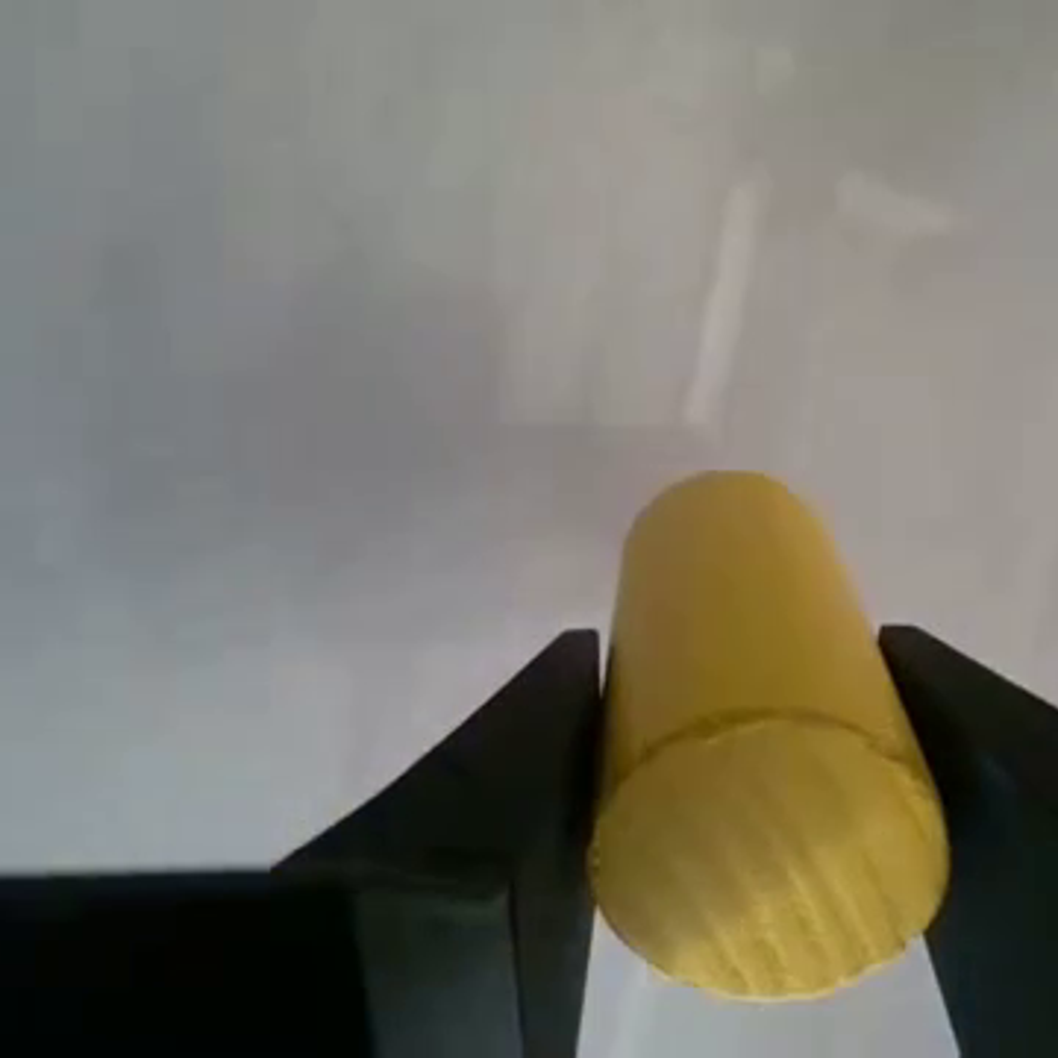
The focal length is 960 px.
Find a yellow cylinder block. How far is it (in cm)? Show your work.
Pixel: (756, 733)
Endpoints: (607, 722), (920, 754)
Apparent span = √((920 - 607)² + (754 - 722)²) = 315 px
True span ≈ 2.8 cm
Depth = focal length × true span / apparent span = 960 × 2.8 / 315 = 8.5 cm
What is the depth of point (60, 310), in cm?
14.5
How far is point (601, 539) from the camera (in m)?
0.170
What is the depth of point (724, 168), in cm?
16.6
